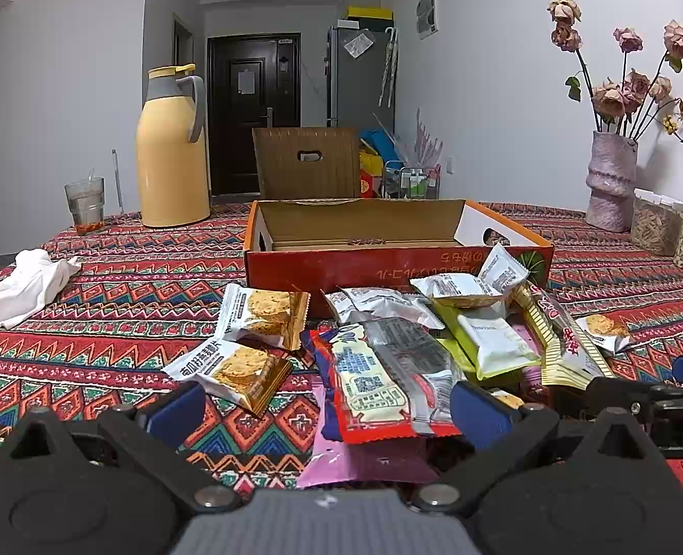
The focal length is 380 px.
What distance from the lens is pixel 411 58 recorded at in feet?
8.22

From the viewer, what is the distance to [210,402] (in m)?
0.25

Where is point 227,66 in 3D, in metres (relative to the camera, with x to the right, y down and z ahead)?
(-1.413, -2.697, 4.199)

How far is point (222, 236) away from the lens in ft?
1.97

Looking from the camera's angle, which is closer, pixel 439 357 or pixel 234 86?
pixel 439 357

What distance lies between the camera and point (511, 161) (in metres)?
1.45

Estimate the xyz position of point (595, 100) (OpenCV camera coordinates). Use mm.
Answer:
(553, -386, 633)

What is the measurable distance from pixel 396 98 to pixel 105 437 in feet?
11.02

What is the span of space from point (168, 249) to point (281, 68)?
182.02 inches

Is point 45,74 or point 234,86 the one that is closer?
point 45,74

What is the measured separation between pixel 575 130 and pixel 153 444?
1.36 m

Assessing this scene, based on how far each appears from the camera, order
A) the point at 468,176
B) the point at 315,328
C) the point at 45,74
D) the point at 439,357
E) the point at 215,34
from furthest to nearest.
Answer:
the point at 215,34
the point at 45,74
the point at 468,176
the point at 315,328
the point at 439,357

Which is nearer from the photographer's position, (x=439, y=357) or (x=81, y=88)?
(x=439, y=357)

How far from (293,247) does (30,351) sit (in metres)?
0.38

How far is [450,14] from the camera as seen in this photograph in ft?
5.79

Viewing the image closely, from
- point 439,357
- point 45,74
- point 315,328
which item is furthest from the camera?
point 45,74

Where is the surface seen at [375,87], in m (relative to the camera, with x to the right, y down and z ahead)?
(0.300, -1.609, 2.971)

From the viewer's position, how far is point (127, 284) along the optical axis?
1.393ft

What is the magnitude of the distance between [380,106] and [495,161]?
177.7 cm

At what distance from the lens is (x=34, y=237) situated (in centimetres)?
250.0

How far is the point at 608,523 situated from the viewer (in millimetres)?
41

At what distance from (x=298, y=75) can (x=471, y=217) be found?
182.40 inches

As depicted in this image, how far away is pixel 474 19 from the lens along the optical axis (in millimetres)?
1531
